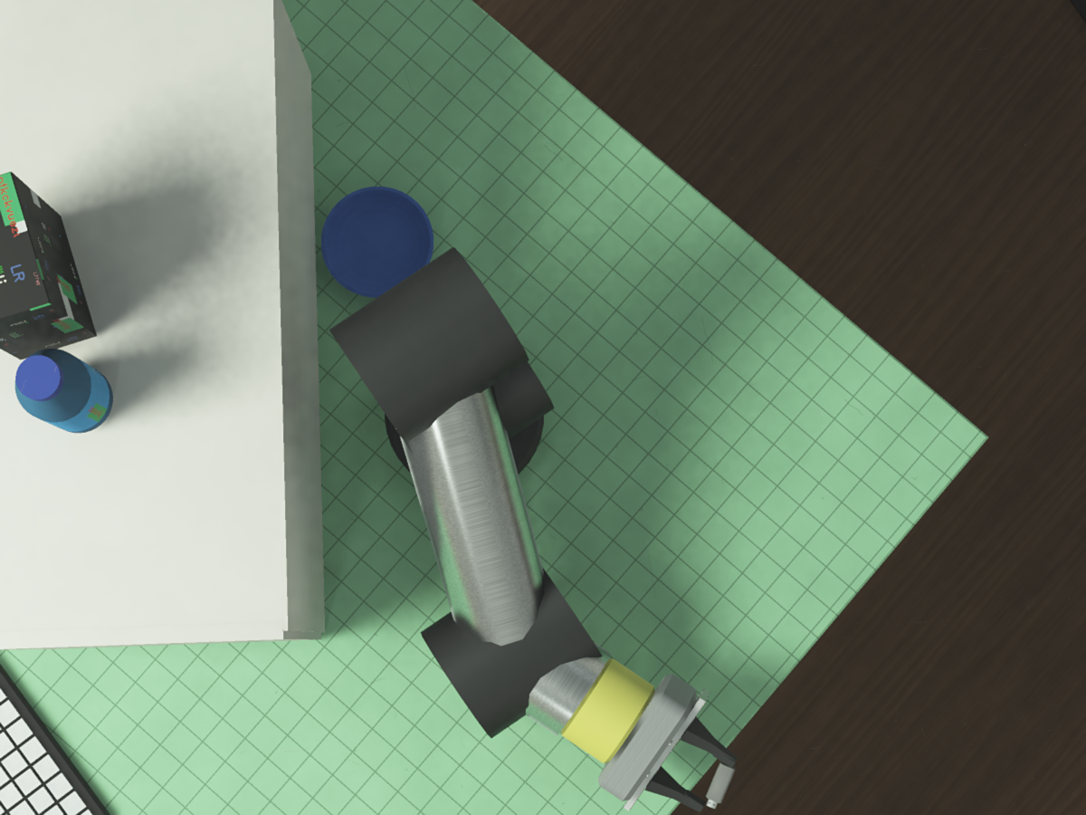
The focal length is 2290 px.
Operator: Report the depth value at the plug seen at (x=719, y=784). Measure in meters.
Robot: 1.84m.
Operator: Which is further off, the bowl seen at (x=376, y=240) or the bottle seen at (x=63, y=390)?
Robot: The bowl is deeper.
Operator: How far is the spot at (x=349, y=229) from me, looking through this camera, in meters?
Robot: Its depth is about 1.98m.
Operator: Checking: how far is the spot at (x=541, y=434) from my camera right now, in meters?
Robot: 1.95m.
